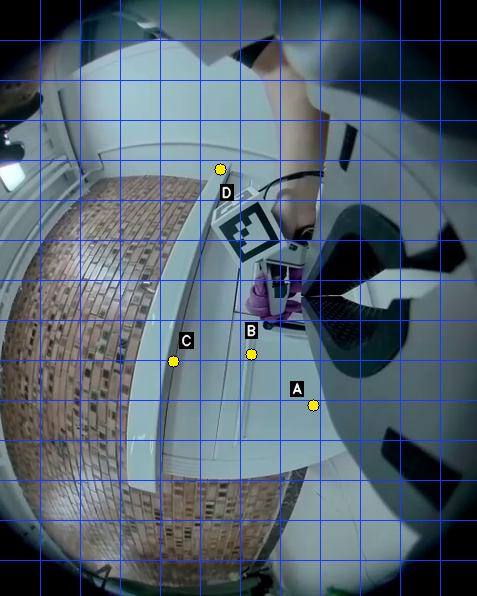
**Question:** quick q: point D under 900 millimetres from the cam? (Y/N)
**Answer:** Y

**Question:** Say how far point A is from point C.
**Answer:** 300 millimetres

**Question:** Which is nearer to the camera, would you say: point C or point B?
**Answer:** Point C

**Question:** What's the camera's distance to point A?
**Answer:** 234 millimetres

